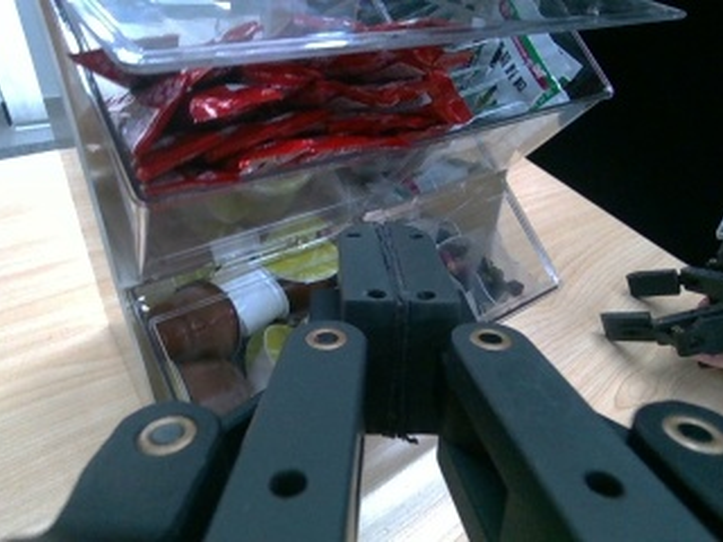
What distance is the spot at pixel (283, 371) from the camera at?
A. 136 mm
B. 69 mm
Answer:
B. 69 mm
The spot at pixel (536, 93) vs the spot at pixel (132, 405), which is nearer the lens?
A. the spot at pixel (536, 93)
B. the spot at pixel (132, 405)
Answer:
A. the spot at pixel (536, 93)
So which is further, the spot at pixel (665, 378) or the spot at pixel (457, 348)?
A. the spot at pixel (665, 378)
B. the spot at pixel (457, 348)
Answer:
A. the spot at pixel (665, 378)
